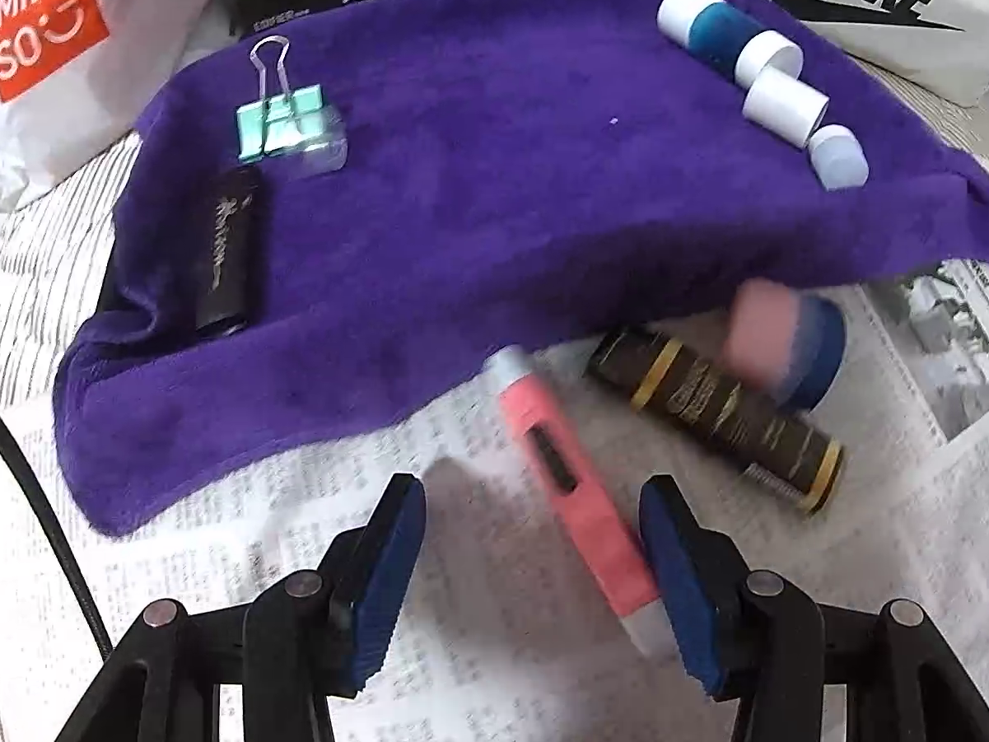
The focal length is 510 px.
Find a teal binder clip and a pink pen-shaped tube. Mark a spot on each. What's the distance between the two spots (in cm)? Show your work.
Teal binder clip: pixel (284, 122), depth ≈ 18.7 cm
Pink pen-shaped tube: pixel (580, 492), depth ≈ 11.6 cm
Gap in the image plane ≈ 18.1 cm
Depth gap = 18.7 − 11.6 = 7.1 cm
Straight-line distance = √(gap in the image plane² + depth gap²) = √(18.1² + 7.1²) = 19.4 cm
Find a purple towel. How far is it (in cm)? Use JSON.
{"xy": [506, 181], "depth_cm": 17.8}
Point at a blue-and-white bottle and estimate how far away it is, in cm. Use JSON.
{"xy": [711, 24], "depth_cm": 19.9}
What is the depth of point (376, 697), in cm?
10.2
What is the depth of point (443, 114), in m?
0.200
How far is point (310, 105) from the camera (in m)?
0.187
